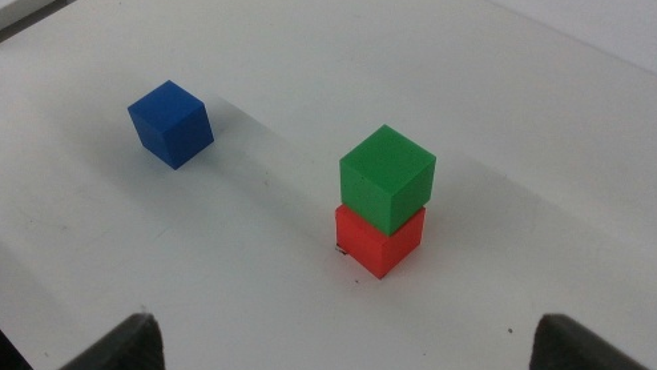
the blue cube at x=170, y=125 depth value ... 0.526 metres
pixel x=617, y=206 depth estimate ... 0.531 metres
lens-to-pixel x=331, y=192 distance ... 0.541 metres
range to pixel x=424, y=4 ... 0.722 metres
